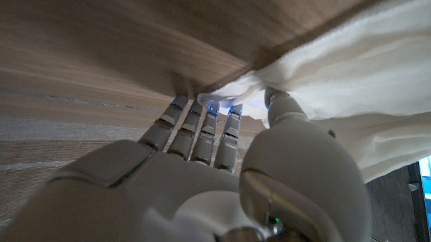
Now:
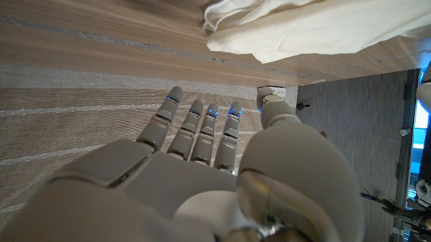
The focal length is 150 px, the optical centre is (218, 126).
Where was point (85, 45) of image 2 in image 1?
[58, 104]
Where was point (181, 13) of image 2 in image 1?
[163, 84]
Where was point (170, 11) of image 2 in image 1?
[149, 82]
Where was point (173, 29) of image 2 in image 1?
[157, 97]
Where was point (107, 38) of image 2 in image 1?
[81, 100]
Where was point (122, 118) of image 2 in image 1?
hidden
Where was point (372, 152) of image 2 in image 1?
[383, 209]
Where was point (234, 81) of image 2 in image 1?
hidden
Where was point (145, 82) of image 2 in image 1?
[134, 133]
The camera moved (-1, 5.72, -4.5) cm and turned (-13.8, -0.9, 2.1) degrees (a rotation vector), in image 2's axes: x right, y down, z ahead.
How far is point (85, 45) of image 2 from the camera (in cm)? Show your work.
Match in image 1: (58, 104)
Lens distortion: small, but non-square pixels can throw off triangulation
Depth by eye ≈ 27.0 cm
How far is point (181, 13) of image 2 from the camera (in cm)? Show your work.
Match in image 1: (163, 84)
Lens distortion: small, but non-square pixels can throw off triangulation
Depth by eye ≈ 18.6 cm
